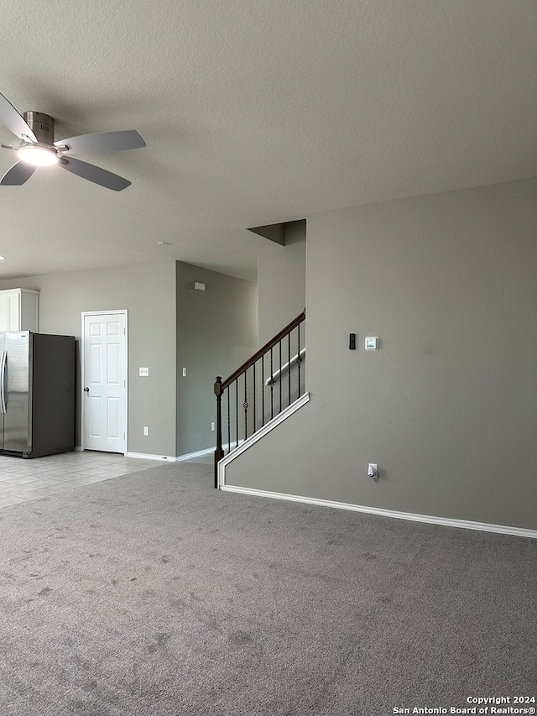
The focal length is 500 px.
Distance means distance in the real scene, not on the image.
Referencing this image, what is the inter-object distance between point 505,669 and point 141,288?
5.96 metres

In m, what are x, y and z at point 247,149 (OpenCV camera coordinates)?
(-0.13, -1.34, 3.22)

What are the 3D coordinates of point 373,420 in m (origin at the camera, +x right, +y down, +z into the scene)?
(0.90, 0.54, 4.25)

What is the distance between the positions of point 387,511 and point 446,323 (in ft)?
5.35

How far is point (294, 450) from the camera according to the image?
459 cm

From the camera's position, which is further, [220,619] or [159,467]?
[159,467]

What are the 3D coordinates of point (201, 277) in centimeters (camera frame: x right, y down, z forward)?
(-95, -115, 711)

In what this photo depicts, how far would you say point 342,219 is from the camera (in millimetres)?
4426

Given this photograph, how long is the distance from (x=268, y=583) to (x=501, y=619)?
1220 mm

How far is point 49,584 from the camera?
2.84 m

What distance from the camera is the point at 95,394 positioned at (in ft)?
24.0

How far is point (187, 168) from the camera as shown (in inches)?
138

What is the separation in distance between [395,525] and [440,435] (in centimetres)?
80

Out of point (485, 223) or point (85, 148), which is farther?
point (485, 223)

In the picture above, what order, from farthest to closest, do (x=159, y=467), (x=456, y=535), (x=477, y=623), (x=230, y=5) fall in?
(x=159, y=467)
(x=456, y=535)
(x=477, y=623)
(x=230, y=5)

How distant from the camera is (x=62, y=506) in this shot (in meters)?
4.43

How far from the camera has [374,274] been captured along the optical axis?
4277mm

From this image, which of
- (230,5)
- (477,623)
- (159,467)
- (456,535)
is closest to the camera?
(230,5)

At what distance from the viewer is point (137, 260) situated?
6.63 meters

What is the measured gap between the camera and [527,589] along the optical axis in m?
2.80

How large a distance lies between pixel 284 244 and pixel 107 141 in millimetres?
3270

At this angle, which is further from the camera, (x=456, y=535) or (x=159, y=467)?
(x=159, y=467)

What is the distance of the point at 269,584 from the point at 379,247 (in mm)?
2806
